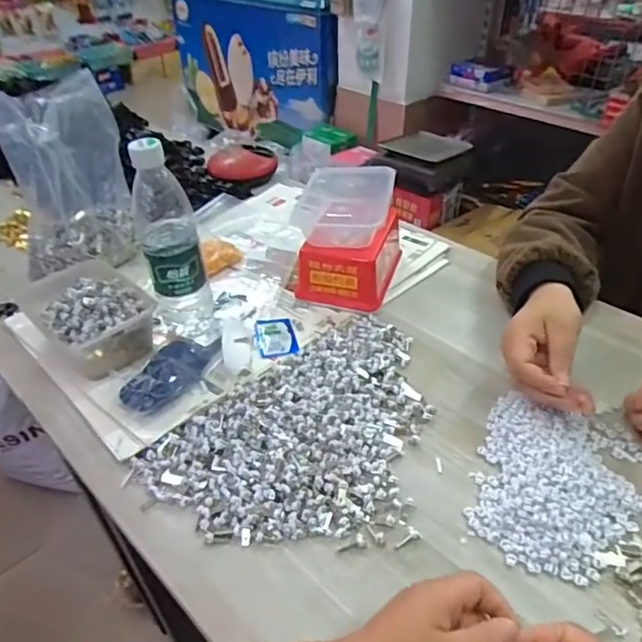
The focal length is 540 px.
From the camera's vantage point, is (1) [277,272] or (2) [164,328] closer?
(2) [164,328]

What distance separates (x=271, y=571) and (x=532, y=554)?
213mm

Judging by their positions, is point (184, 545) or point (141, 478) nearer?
point (184, 545)

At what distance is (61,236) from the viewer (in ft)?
2.323

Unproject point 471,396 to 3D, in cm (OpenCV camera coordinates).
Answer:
(16.0, 8.1, 57.6)

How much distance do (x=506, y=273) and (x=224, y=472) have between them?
0.407 meters

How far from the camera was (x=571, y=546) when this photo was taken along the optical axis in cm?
43.1

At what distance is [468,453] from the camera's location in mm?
519

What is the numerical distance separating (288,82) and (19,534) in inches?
76.62

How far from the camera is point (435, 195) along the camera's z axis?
1.885 meters

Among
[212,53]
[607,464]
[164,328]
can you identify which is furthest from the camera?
[212,53]

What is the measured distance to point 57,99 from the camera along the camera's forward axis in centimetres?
62.1

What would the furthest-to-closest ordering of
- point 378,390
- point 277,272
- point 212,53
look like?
point 212,53
point 277,272
point 378,390

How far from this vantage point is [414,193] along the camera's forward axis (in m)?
1.897

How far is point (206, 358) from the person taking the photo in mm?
624

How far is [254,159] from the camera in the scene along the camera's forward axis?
978mm

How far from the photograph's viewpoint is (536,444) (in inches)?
19.84

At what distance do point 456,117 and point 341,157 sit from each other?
1.799 feet

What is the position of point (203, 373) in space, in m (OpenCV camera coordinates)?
(-0.132, 0.060, 0.597)

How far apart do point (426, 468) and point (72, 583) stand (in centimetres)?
130.2

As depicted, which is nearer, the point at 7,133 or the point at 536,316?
the point at 536,316

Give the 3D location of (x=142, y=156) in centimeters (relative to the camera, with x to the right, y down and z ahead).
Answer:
(-17.1, -15.6, 52.0)

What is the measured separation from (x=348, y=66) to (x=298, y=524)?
81.10 inches
